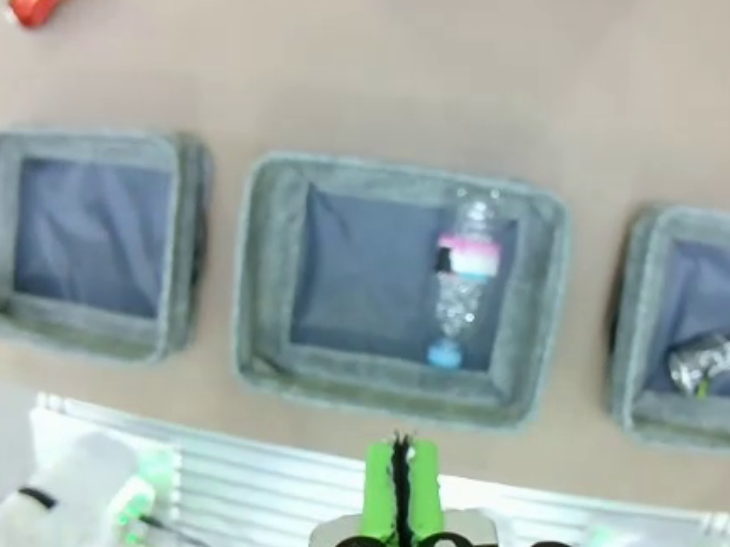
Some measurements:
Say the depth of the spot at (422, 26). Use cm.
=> 57.5 centimetres
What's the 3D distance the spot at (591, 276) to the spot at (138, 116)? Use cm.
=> 49.9 centimetres
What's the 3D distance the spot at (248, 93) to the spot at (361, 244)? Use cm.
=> 19.3 centimetres
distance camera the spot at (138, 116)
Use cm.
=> 62.3 centimetres
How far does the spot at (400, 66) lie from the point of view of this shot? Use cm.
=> 58.3 centimetres
